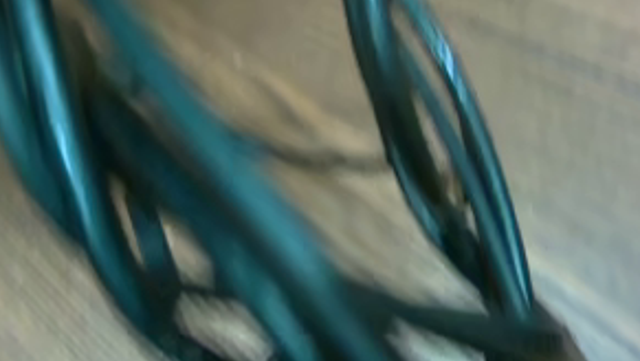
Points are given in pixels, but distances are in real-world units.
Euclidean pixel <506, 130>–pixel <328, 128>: 71 mm
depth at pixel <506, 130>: 299 mm
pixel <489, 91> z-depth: 308 mm
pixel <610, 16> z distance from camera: 325 mm
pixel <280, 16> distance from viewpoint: 327 mm
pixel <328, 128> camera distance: 299 mm
